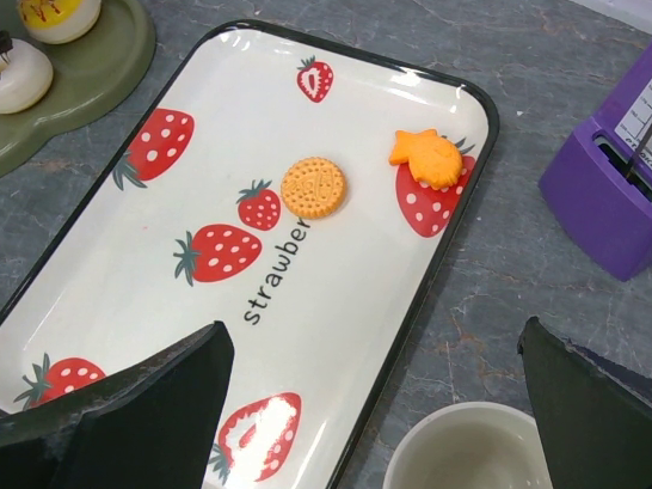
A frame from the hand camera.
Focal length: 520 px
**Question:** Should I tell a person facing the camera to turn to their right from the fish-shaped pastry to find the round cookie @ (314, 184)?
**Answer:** yes

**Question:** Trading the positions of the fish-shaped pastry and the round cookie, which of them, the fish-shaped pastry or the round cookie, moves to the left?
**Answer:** the fish-shaped pastry

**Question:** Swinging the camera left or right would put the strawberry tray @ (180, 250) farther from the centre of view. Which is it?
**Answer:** right

